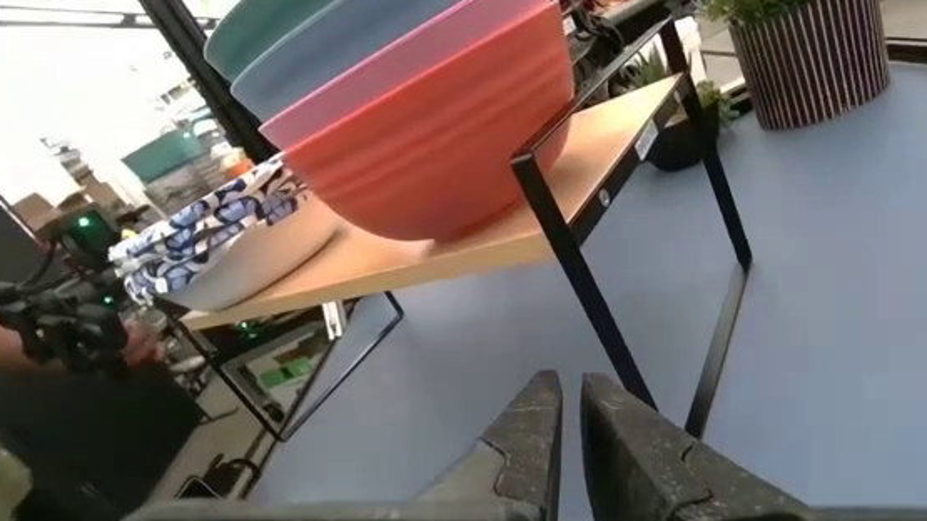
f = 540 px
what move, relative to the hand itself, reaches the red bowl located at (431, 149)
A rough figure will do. 0.05m left, 0.04m up and 0.14m forward to reach the red bowl located at (431, 149).
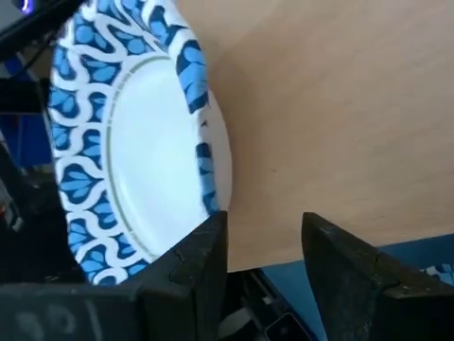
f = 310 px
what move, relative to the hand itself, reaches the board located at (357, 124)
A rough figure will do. 0.03m right, 0.03m up and 0.02m forward to reach the board located at (357, 124).
